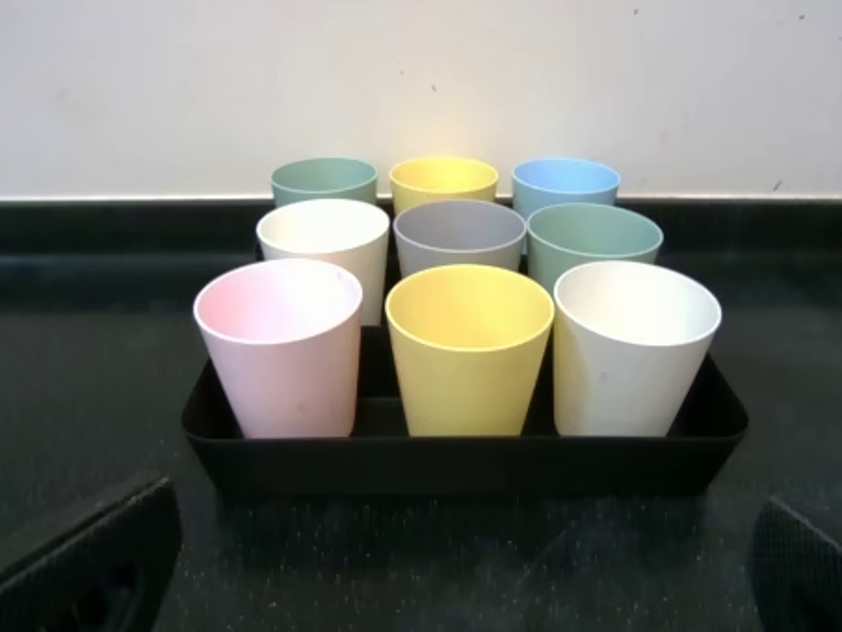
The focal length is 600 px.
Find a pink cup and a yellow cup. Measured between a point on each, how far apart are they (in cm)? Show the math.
Pink cup: pixel (279, 307), depth ≈ 30.6 cm
Yellow cup: pixel (469, 313), depth ≈ 29.8 cm
Difference in the image plane ≈ 9.6 cm
Depth difference = 30.6 - 29.8 = 0.8 cm
Straight-line distance = √(difference in the image plane² + depth difference²) = √(9.6² + 0.8²) = 9.6 cm
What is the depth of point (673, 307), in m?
0.291
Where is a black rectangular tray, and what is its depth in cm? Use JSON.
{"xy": [378, 461], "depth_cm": 27.1}
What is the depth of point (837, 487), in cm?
29.6
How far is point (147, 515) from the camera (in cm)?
8.9
